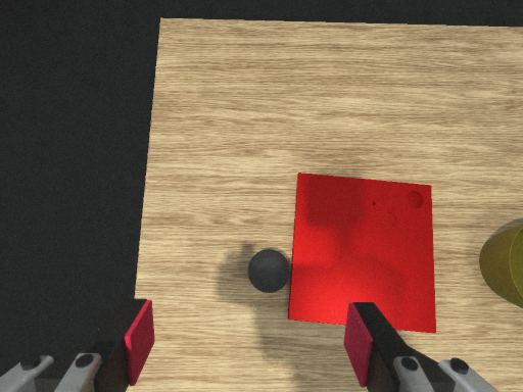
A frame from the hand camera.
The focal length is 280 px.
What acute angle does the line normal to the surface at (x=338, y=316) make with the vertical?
0 degrees

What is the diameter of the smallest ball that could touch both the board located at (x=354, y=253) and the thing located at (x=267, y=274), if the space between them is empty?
9 millimetres

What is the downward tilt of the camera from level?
78 degrees

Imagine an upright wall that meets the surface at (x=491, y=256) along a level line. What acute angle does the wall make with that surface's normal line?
77 degrees

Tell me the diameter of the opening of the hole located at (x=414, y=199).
27 millimetres

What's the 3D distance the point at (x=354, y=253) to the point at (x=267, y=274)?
137 millimetres

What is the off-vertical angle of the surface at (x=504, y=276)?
7 degrees

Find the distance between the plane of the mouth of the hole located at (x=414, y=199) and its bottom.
10 millimetres

